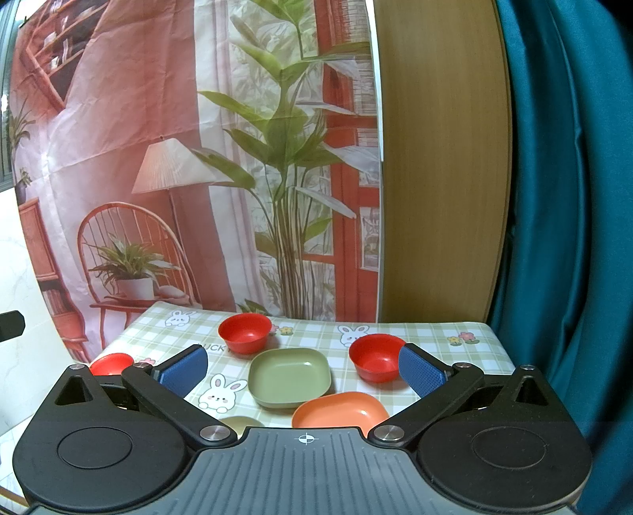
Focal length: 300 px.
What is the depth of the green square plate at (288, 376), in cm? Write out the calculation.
Physical span ≈ 15.7 cm
Edges: (247, 380), (332, 377)
Span in the image = √((332 - 247)² + (380 - 377)²) = 85 px
Distance = focal length × physical span / span in the image = 300 × 15.7 / 85 = 55.4 cm
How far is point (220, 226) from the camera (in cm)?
70.7
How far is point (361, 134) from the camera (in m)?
0.564
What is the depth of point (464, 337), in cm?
61.6
